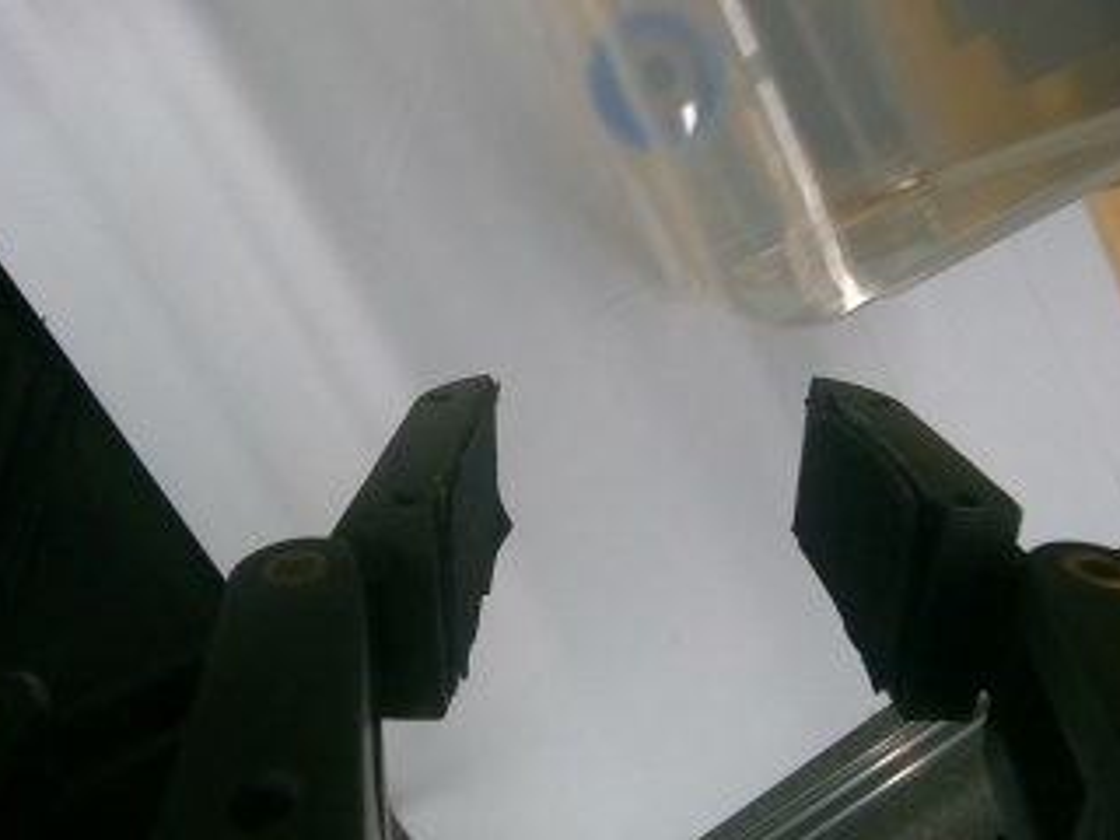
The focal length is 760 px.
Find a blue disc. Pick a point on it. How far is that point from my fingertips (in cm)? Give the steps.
Where the fingertips would meet: pixel (649, 478), depth: about 11.2 cm
Blue disc: pixel (656, 61), depth: about 37.5 cm
Ahead = object depth - fingertip depth = 37.5 - 11.2 = 26.3 cm
Right of the fingertips: about 2.5 cm
Down from the fingertips: about -18.7 cm
Total distance = sqrt(ahead^2 + right^2 + down^2) = sqrt(26.3^2 + 2.5^2 + (-18.7)^2) = 32.4 cm
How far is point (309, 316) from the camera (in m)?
0.359
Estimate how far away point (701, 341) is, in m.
0.396
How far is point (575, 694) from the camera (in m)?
0.406
